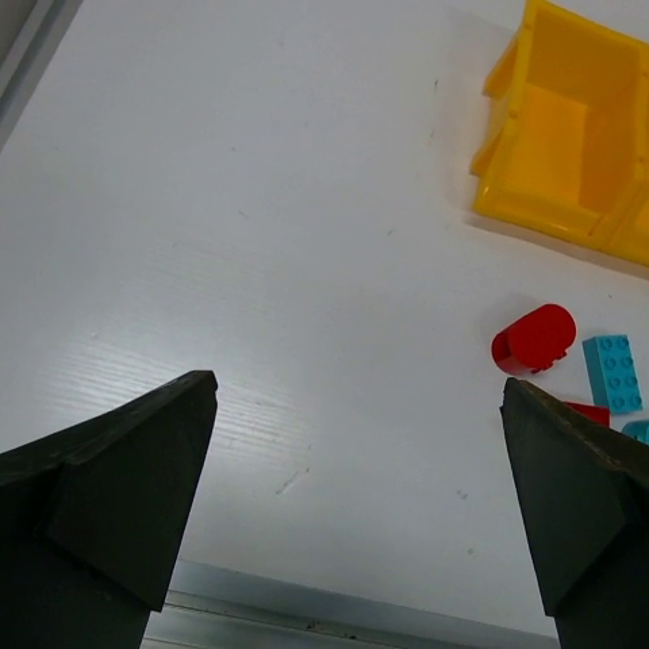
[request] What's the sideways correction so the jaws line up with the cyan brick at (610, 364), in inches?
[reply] 7.6 inches right
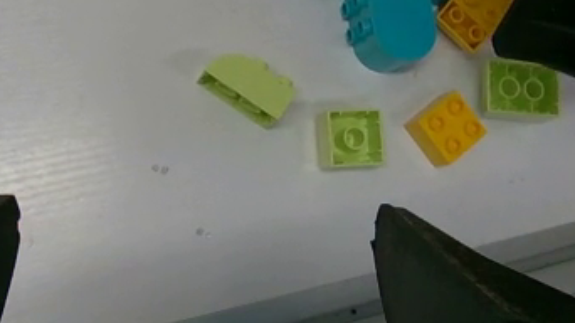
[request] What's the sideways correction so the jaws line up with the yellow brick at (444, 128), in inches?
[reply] 5.2 inches right
